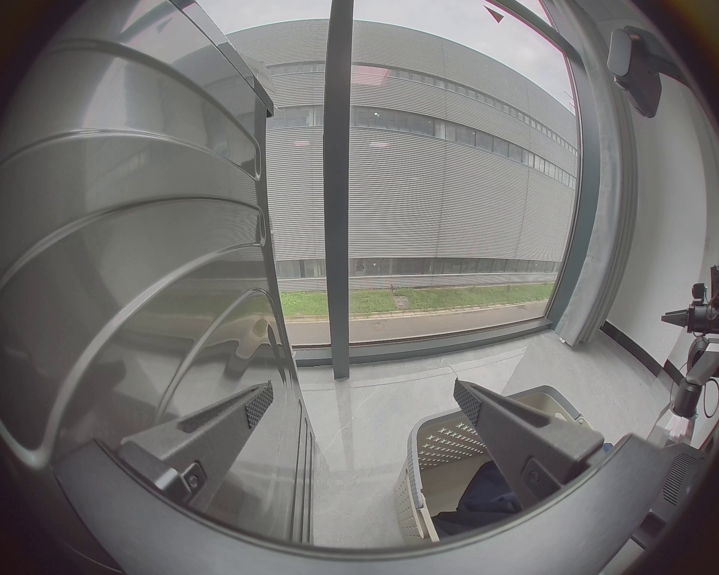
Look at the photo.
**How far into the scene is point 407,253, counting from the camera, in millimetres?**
~754 mm

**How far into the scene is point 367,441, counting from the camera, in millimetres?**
~521 mm

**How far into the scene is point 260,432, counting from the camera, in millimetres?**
~174 mm

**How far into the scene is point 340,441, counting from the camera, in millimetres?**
~521 mm

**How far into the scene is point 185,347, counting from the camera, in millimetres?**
~95 mm

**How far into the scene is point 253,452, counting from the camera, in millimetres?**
~146 mm

